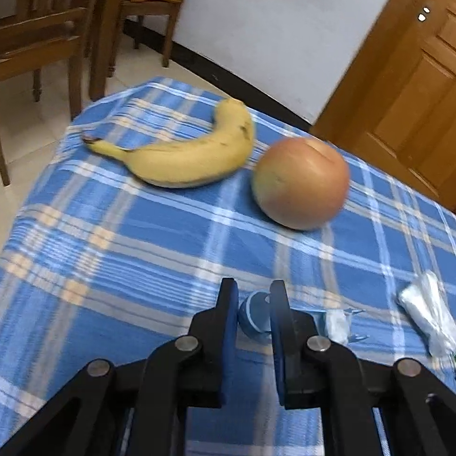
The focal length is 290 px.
- A lid slides in horizontally and hides the round orange-brown fruit at pixel <301, 180> only after hiding the banana. From which side of the image does it enter: left or right?
- left
- Suppose the camera were aimed squarely at the round orange-brown fruit at pixel <301, 180>. Which way, right or left, should it pan to center the banana?
- left
